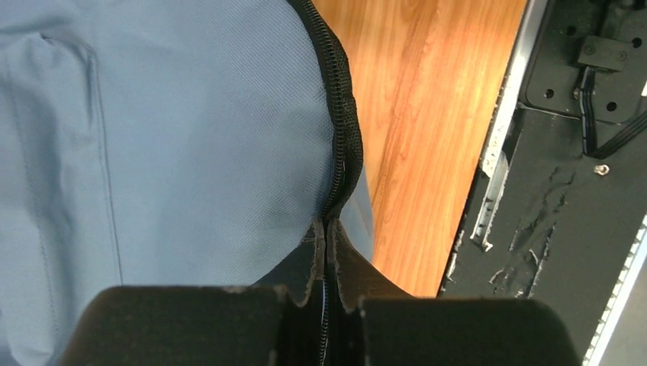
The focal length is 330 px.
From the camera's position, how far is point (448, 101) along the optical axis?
0.235 metres

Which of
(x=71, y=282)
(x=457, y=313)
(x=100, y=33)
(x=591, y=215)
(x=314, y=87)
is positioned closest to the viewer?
(x=457, y=313)

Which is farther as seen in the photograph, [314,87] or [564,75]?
[564,75]

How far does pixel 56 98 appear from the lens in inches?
7.70

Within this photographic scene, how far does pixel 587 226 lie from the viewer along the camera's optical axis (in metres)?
0.234

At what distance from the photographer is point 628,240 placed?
232mm

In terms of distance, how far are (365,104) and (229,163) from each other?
112 millimetres

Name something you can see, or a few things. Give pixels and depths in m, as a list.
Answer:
- grey-blue fabric (152, 137): 0.194 m

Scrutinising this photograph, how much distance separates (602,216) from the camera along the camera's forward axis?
231 millimetres

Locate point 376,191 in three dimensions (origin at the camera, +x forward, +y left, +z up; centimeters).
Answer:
(25.3, -3.6, -0.4)

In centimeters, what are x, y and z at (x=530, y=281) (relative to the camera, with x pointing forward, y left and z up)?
(24.7, -15.2, -7.2)

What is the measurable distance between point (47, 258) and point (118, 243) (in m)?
0.040

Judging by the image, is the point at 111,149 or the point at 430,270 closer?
the point at 111,149

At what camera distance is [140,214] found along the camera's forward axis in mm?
206

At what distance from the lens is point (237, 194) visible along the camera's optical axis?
184 mm

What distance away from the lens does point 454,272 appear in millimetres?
256

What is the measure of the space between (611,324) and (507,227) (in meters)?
0.108

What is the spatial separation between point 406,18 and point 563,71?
0.362 ft
